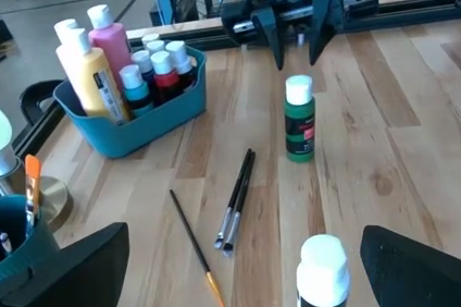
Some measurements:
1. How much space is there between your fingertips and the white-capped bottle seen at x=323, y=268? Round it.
11 cm
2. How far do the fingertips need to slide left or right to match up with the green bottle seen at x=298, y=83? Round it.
right by 7 cm
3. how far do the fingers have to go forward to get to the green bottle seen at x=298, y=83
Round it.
28 cm
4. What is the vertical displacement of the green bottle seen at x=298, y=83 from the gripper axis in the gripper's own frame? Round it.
up by 3 cm
